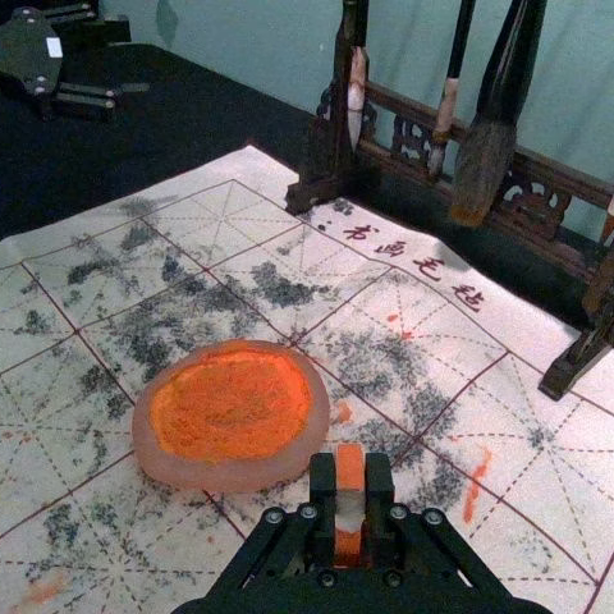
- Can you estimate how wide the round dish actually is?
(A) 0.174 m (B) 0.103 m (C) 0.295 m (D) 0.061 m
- (B) 0.103 m
